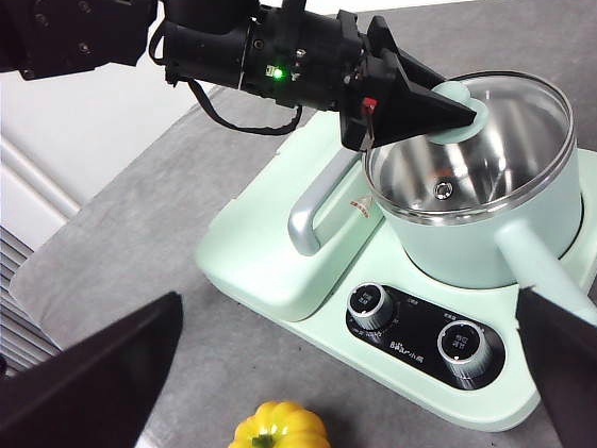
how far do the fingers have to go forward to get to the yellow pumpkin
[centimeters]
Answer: The yellow pumpkin is 17.3 centimetres ahead.
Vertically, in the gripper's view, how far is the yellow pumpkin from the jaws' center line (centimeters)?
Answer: Should be 22.5 centimetres down.
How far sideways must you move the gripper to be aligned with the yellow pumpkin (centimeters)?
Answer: Estimate: 5.3 centimetres left.
